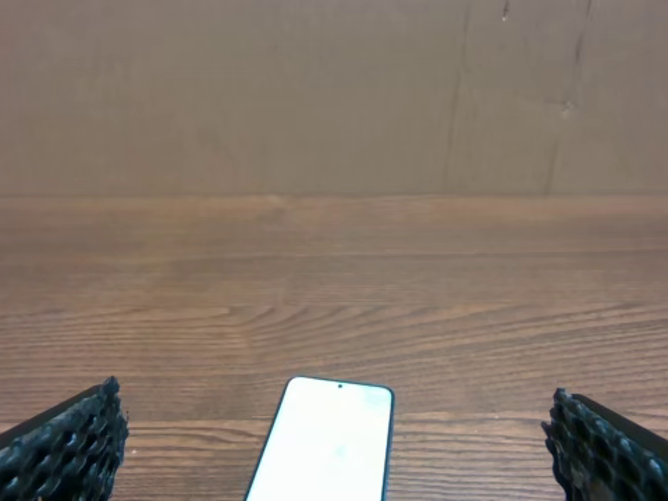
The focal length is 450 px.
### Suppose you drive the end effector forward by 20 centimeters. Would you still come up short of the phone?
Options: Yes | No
No

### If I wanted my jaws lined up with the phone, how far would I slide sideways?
left 1.0 centimeters

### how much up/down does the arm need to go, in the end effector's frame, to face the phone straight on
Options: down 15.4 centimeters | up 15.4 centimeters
down 15.4 centimeters

